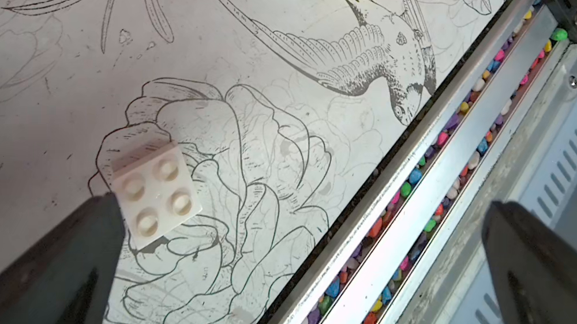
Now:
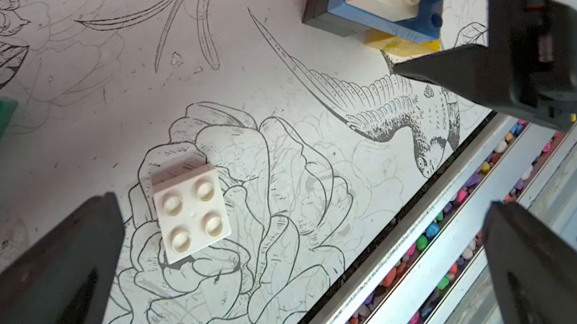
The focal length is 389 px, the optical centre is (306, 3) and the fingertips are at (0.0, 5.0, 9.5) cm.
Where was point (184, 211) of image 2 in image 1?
[147, 194]
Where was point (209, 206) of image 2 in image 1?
[175, 185]
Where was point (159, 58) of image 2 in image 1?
[105, 38]
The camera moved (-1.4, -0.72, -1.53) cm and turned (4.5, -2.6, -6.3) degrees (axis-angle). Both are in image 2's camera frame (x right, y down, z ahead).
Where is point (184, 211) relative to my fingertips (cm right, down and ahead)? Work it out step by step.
In image 1: (147, 194)
Lens distortion: small
With the camera's turn undone = (147, 194) rotated by (-4.5, 2.6, 6.3) degrees = (139, 211)
Parallax in x = 139 - 184 = -45 px
Pixels from centre = 139 - 306 = -167 px
Depth = (focal length * move right - pixels from centre * move ahead) / parallax = (389 * (-1.4) - (-167) * (-1.53)) / (-45) = (-544.6 - 255.51) / (-45) = -800.11 / (-45) = 17.8 cm
Right of the camera ~ -5.6 cm
Down from the camera ~ 8.9 cm
From the fingertips = (right, down, depth) - fingertips = (-5.6, 8.9, 17.8) - (0.0, 5.0, 9.5) = (-5.6, 3.9, 8.3) cm
Is that point where the fingertips would close? no
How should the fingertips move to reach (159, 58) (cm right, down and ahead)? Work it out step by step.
In image 1: (105, 38)
Lens distortion: small
With the camera's turn undone = (105, 38) rotated by (-4.5, 2.6, 6.3) degrees = (121, 47)
Parallax in x = 121 - 159 = -38 px
Pixels from centre = 121 - 306 = -185 px
Depth = (focal length * move right - pixels from centre * move ahead) / parallax = (389 * (-1.4) - (-185) * (-1.53)) / (-38) = (-544.6 - 283.05) / (-38) = -827.65 / (-38) = 21.8 cm
Right of the camera ~ -8.2 cm
Down from the camera ~ 2.9 cm
From the fingertips = (right, down, depth) - fingertips = (-8.2, 2.9, 21.8) - (0.0, 5.0, 9.5) = (-8.2, -2.1, 12.3) cm
Is that point where the fingertips would close? no
